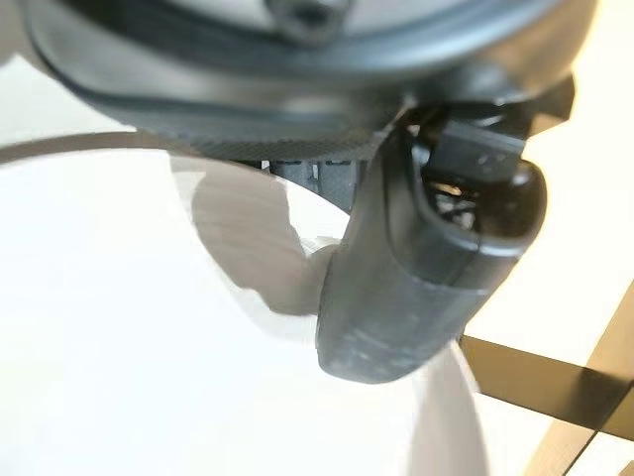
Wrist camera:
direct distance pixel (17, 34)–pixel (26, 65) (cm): 0.9
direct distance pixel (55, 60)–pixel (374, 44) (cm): 6.4
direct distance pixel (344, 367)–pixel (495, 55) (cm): 7.1
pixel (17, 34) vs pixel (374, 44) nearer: pixel (374, 44)
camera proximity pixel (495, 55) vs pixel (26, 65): pixel (495, 55)
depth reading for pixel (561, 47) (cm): 6.3
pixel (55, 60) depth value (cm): 6.0
